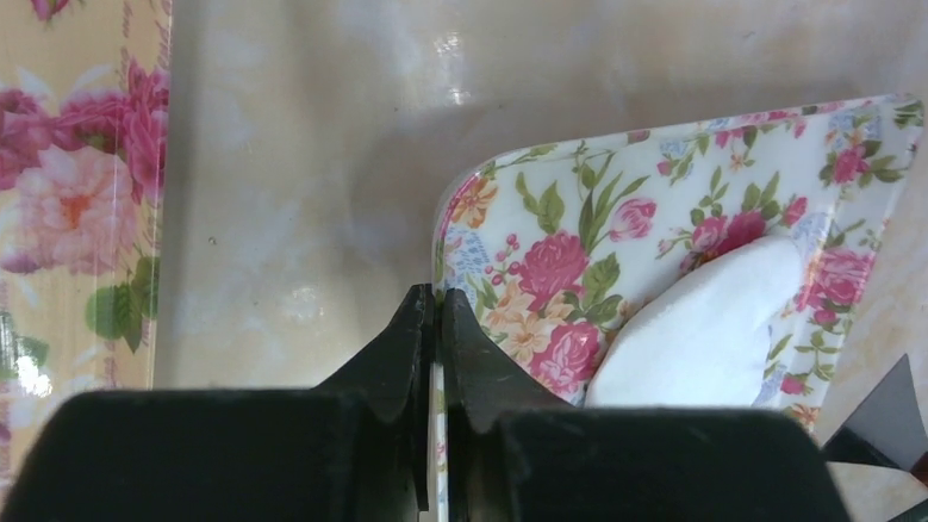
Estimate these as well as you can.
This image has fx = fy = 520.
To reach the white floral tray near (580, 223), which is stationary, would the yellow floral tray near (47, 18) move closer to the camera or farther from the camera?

Farther

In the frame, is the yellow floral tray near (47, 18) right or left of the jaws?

Left

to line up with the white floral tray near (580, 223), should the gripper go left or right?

Right

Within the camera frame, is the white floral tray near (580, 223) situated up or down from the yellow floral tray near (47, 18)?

Down

